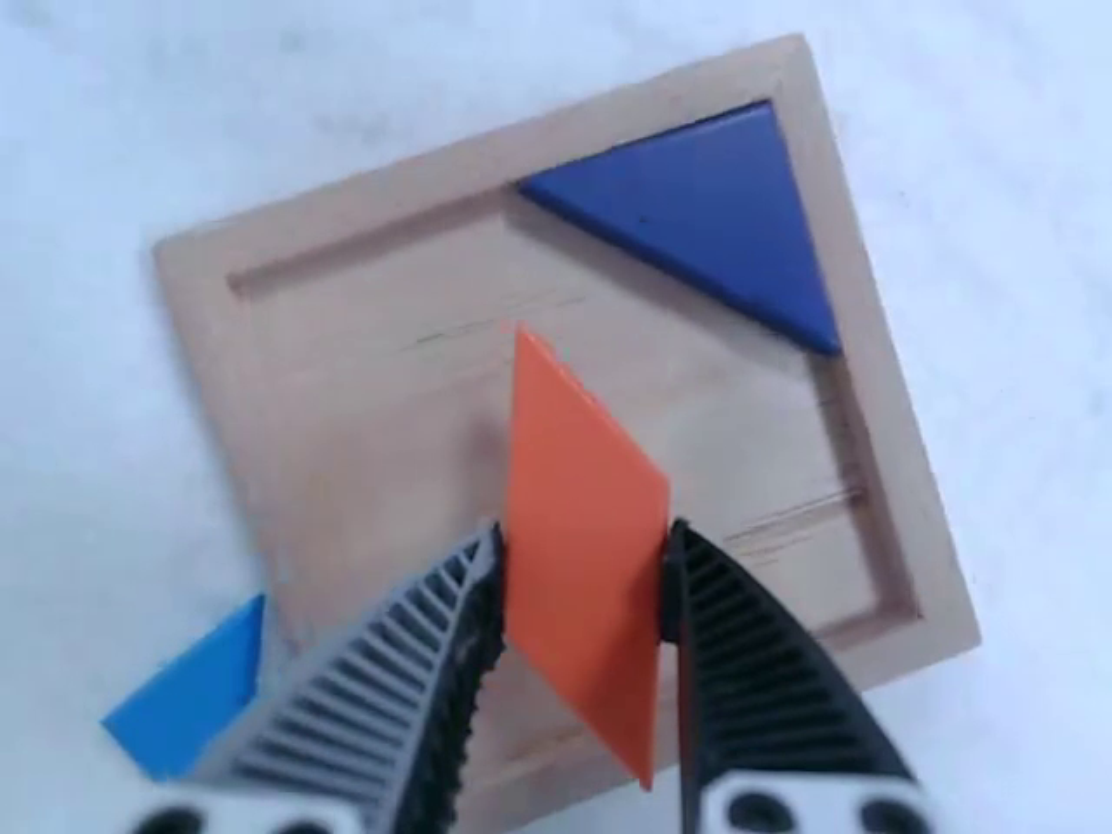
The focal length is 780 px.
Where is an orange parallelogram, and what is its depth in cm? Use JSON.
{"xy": [582, 556], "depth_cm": 11.6}
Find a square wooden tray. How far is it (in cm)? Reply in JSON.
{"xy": [489, 155], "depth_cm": 13.8}
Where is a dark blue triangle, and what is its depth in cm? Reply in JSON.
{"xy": [713, 209], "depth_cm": 14.0}
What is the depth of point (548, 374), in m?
0.114
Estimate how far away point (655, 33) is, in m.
0.147
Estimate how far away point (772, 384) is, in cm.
14.9
